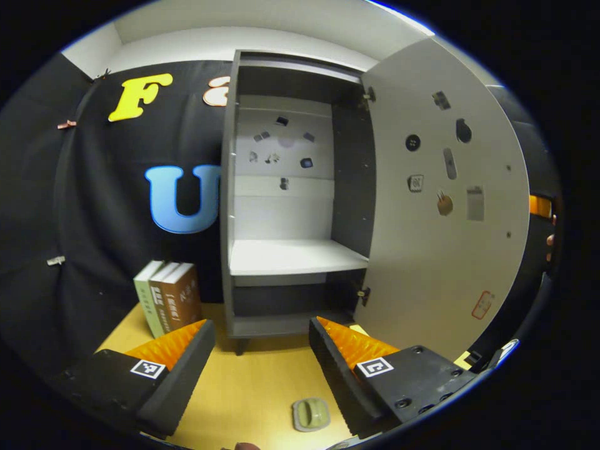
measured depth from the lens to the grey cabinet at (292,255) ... 52.6 centimeters
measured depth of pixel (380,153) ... 45.2 centimeters
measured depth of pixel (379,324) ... 40.9 centimeters
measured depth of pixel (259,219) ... 68.5 centimeters
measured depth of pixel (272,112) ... 64.5 centimeters
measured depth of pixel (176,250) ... 68.9 centimeters
